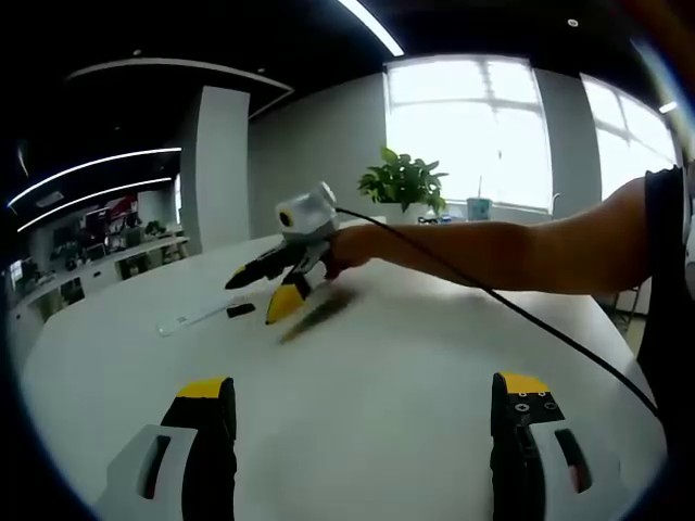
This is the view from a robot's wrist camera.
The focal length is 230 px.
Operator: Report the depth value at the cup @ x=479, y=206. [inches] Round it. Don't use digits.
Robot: Twenty-five inches.
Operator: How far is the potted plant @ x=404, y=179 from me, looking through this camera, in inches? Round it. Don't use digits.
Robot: Thirty-two inches.
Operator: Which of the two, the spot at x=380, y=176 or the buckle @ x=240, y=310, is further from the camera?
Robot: The spot at x=380, y=176.
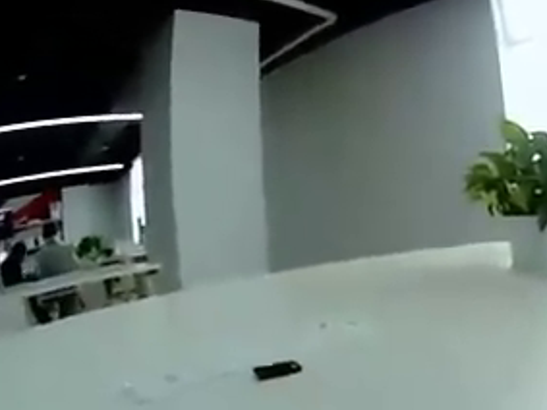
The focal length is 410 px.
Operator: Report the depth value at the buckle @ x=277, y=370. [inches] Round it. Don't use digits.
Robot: Thirteen inches.
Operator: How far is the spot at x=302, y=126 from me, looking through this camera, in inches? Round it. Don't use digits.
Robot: One hundred forty-one inches.
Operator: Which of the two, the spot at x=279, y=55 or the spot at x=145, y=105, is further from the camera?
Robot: The spot at x=279, y=55.
